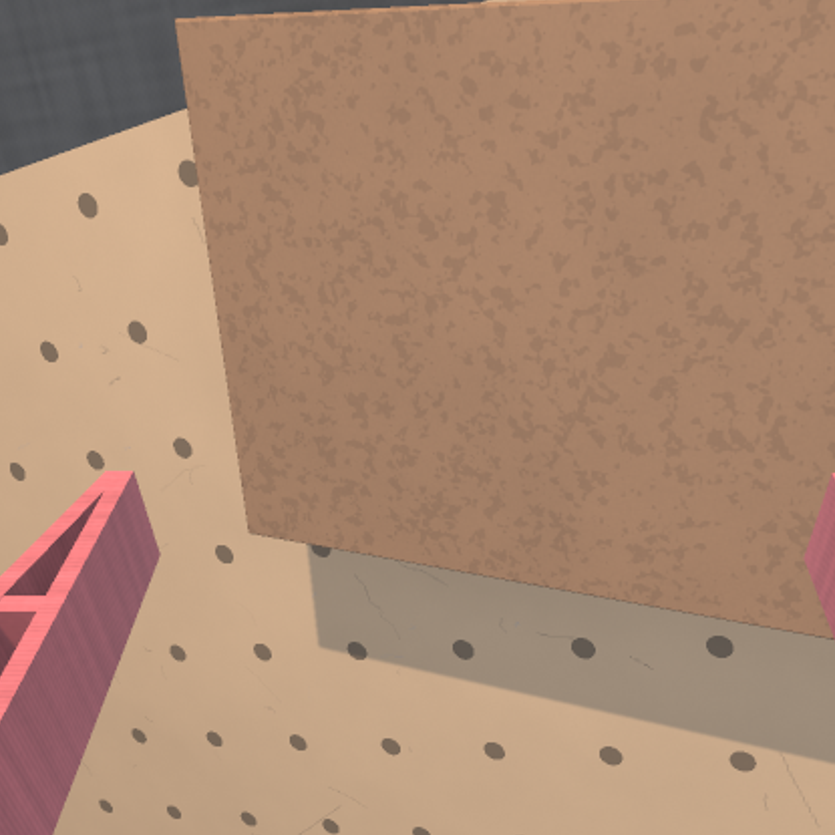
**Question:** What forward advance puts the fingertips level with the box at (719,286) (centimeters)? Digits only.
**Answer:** 6.8

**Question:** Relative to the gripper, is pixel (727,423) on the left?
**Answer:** no

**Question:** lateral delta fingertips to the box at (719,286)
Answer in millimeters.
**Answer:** 45 right

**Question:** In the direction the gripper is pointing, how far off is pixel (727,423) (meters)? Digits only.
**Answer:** 0.060

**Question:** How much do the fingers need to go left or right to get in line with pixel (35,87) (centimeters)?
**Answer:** 12.2 left

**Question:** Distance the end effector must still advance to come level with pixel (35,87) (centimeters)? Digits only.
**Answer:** 16.5

